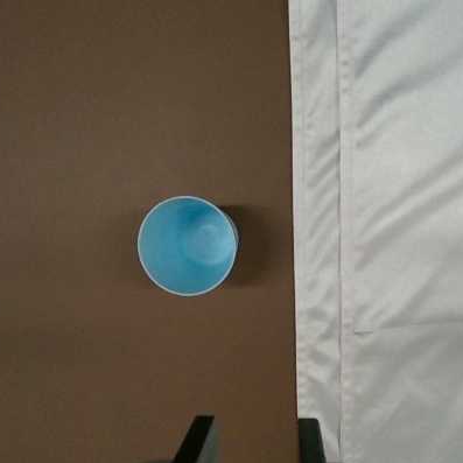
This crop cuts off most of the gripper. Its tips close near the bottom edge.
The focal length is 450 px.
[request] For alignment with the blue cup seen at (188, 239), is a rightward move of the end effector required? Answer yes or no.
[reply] No.
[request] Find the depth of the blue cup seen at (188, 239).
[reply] Around 42.4 cm.
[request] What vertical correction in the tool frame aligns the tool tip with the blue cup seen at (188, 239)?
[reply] Up: 8.2 cm.
